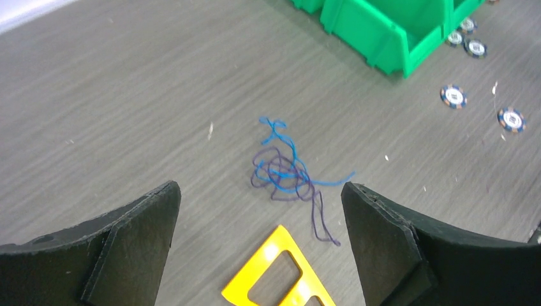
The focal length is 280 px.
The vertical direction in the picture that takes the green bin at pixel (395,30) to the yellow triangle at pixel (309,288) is down.
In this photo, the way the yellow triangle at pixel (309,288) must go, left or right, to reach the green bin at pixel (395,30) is right.
